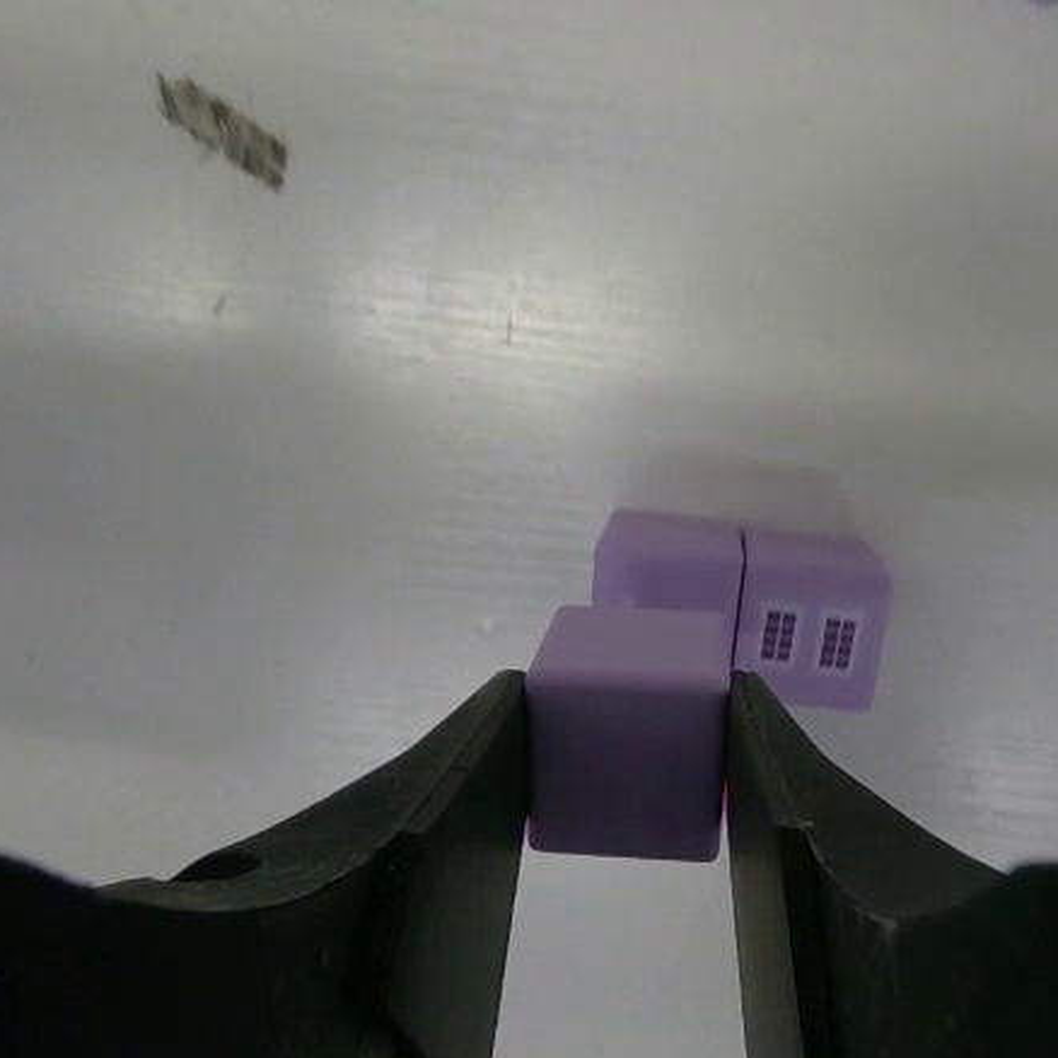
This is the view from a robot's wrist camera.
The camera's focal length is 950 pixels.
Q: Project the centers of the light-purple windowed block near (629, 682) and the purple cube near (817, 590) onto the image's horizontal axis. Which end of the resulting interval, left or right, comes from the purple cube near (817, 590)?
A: right
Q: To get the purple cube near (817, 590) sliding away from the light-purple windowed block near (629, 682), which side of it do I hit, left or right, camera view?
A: left
